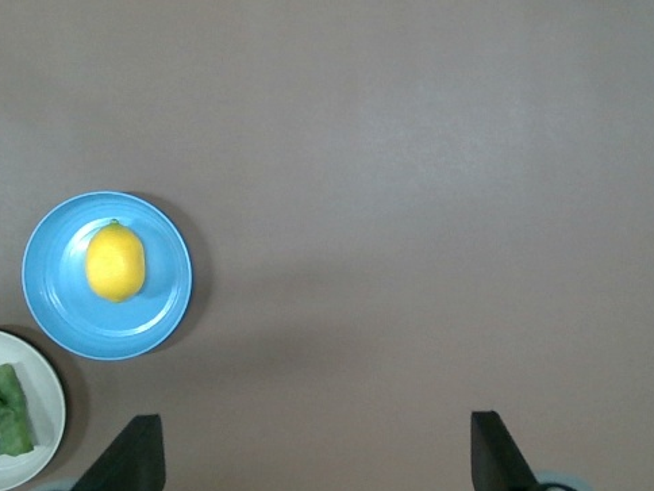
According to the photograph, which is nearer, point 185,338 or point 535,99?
point 535,99

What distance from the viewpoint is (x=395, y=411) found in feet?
2.096

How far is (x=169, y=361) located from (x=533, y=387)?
443mm

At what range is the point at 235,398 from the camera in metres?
0.647

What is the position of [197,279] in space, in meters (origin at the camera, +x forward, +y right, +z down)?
(0.638, -0.154, 0.040)

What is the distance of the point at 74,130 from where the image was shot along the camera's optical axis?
0.632m

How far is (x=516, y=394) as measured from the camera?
0.630m

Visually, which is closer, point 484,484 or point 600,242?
point 484,484

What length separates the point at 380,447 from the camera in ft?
2.109

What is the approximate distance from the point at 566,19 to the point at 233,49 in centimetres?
39.7

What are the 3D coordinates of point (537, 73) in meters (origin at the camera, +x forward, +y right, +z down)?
(0.601, 0.250, -0.204)

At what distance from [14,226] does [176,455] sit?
33.9 cm

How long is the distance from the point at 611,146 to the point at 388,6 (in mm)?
314

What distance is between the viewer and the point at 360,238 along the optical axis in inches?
24.62

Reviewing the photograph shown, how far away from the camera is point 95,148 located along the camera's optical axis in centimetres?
63.2

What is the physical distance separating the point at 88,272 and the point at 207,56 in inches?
11.10

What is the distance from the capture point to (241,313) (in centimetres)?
63.9

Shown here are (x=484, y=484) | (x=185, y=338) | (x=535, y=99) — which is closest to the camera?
(x=484, y=484)

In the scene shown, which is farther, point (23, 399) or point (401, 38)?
point (23, 399)

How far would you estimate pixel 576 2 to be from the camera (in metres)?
0.593

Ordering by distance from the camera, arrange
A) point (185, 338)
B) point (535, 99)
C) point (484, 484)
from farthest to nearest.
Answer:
point (185, 338) → point (535, 99) → point (484, 484)

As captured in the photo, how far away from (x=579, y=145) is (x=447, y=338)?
280 mm

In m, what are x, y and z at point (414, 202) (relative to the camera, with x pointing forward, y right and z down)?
(0.619, 0.104, -0.052)
